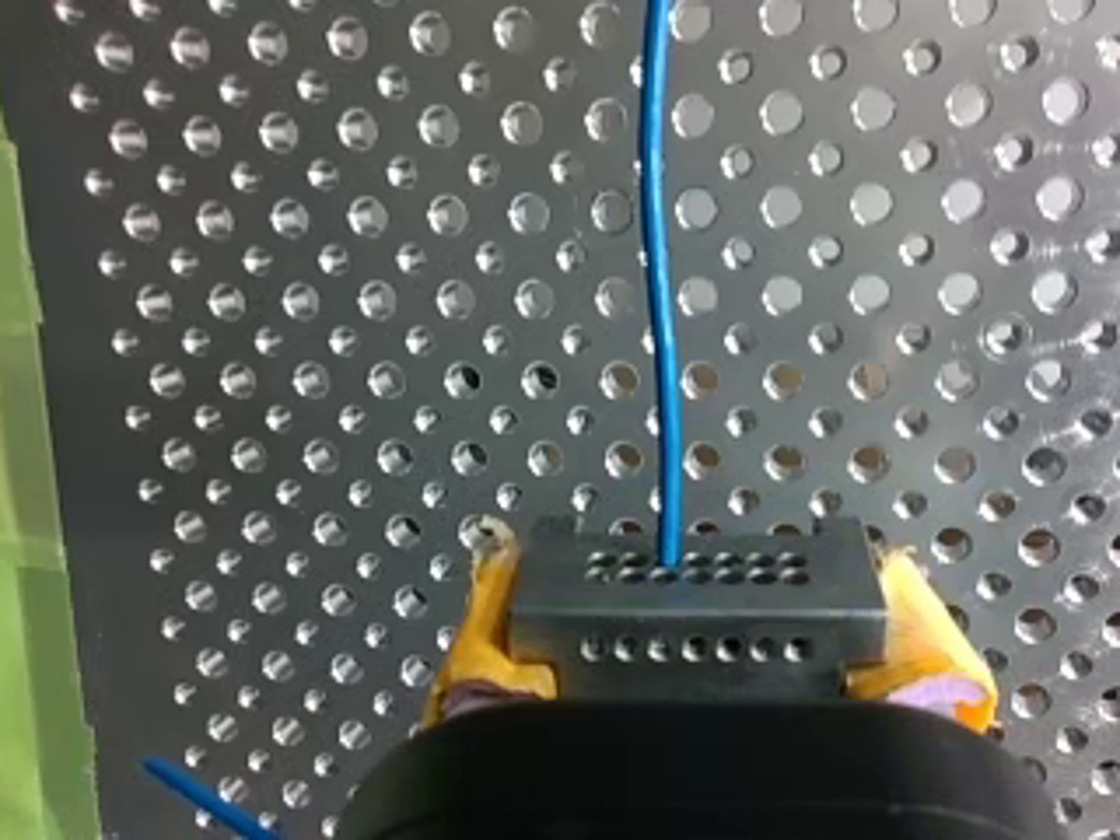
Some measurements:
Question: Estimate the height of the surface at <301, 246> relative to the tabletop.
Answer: ~0.0 cm

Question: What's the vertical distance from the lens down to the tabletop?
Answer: ~24.7 cm

